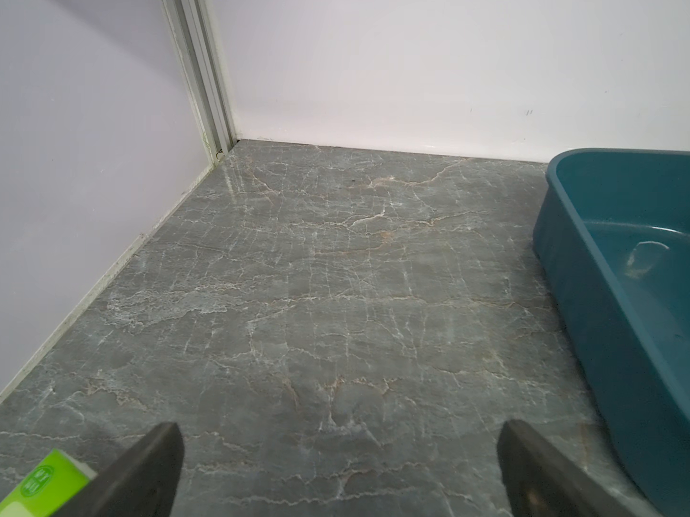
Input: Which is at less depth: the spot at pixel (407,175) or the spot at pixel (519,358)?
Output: the spot at pixel (519,358)
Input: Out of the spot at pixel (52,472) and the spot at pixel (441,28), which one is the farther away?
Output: the spot at pixel (441,28)
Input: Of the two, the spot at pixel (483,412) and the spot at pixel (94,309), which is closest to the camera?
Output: the spot at pixel (483,412)
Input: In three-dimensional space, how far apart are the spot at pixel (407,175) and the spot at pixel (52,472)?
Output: 35.7 cm
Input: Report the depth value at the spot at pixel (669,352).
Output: 21.0 cm
